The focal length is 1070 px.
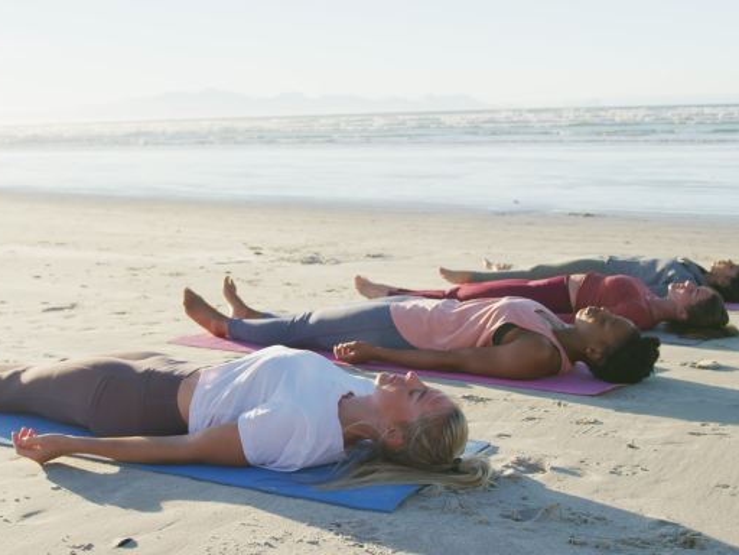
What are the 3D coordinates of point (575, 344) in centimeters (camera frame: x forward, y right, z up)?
(544, 104, -34)

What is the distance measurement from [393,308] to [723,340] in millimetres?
2244

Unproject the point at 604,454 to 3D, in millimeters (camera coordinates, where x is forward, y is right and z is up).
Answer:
(4310, 940, -709)

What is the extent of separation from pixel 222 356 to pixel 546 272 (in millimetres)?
2458

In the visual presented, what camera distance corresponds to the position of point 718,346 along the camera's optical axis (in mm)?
6541

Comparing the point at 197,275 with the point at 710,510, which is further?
the point at 197,275

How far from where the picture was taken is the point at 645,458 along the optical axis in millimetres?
4253

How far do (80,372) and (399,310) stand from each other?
2.03 meters

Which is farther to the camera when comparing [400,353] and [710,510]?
[400,353]

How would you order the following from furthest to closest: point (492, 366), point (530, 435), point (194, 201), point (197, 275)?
point (194, 201)
point (197, 275)
point (492, 366)
point (530, 435)

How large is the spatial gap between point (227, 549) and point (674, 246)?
8155 mm

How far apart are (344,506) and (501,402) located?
5.48 feet

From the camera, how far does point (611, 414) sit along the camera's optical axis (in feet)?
16.2

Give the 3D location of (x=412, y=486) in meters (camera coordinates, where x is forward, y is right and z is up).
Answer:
(3.75, 0.15, -0.73)

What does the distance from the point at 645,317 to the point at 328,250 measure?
178 inches

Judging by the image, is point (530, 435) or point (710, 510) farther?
point (530, 435)

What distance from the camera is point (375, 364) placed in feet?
19.0

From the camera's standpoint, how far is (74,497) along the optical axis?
146 inches

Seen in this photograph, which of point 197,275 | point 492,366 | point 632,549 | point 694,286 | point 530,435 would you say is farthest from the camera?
point 197,275

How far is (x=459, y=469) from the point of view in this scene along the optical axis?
12.7ft

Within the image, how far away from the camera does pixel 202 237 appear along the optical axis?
1174 cm

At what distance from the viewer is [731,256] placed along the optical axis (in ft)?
33.1

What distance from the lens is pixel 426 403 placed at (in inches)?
148
